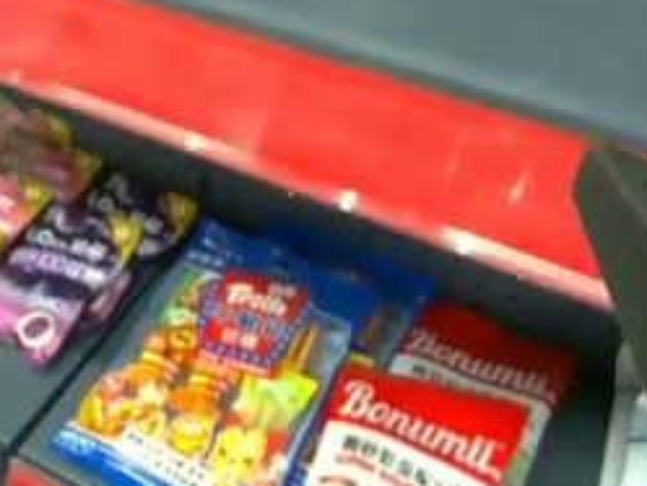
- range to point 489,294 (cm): 74.4
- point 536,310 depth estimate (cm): 73.7
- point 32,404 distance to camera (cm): 64.0
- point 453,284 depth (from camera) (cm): 75.2
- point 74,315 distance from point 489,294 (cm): 34.4
